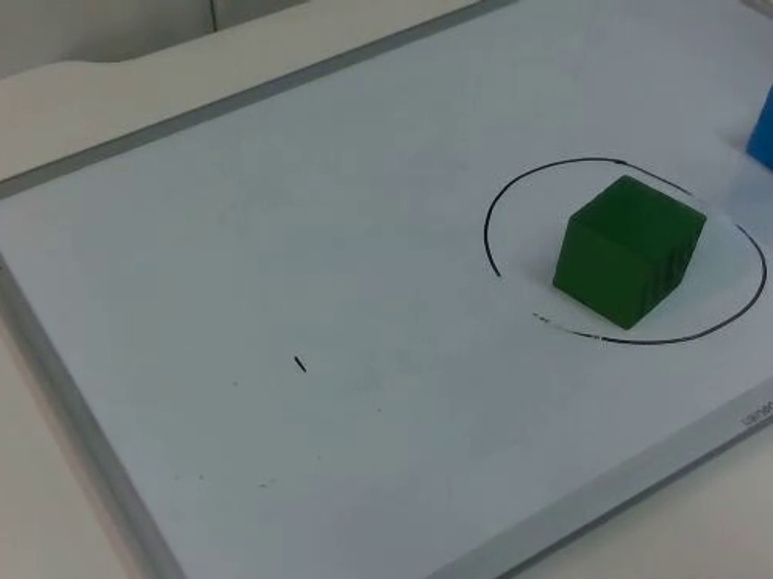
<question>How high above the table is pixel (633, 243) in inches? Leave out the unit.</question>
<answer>2.0</answer>
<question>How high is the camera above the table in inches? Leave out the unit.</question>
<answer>15.0</answer>
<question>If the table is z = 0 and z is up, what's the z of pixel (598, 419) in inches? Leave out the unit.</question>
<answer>0.0</answer>
